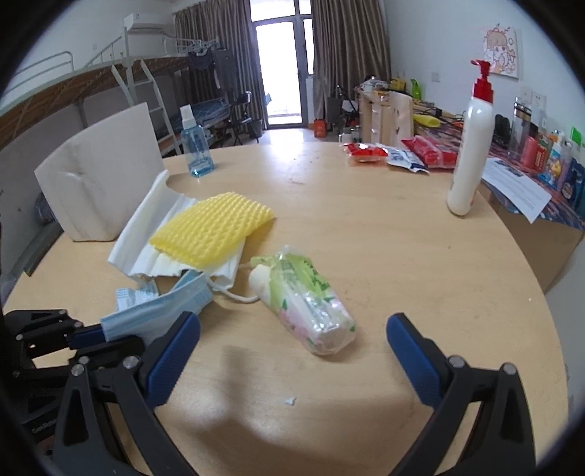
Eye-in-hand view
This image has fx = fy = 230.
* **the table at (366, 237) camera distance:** 20.2 centimetres
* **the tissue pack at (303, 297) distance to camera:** 12.2 centimetres
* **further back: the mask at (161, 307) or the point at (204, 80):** the point at (204, 80)
